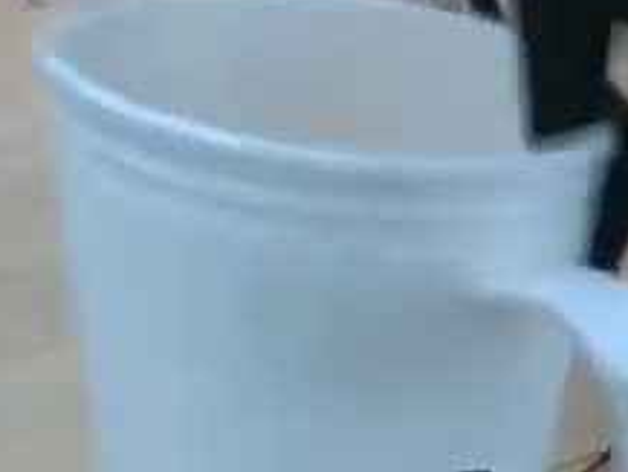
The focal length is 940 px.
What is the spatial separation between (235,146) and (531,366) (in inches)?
1.99

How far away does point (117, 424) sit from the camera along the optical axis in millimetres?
154

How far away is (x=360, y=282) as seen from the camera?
0.404 ft

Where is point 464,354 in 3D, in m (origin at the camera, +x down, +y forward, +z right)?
(0.016, 0.128, 0.021)

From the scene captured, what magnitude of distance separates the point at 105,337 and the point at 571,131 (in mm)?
74

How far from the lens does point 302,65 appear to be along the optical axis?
0.622 feet

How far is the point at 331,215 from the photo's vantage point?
0.119 m

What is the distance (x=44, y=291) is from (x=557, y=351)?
19.7 cm

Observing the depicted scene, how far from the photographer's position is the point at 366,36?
0.188 m

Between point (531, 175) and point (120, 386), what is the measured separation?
71 millimetres

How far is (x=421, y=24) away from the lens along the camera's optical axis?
0.607 ft

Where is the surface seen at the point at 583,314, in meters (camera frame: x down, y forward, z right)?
(0.009, 0.110, 0.032)

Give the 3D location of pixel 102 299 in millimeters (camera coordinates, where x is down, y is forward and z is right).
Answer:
(10, 145, -29)

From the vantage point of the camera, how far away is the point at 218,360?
13.6cm

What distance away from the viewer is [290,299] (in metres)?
0.127

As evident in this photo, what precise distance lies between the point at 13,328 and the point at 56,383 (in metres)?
0.020

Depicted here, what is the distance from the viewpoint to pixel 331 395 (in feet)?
0.435
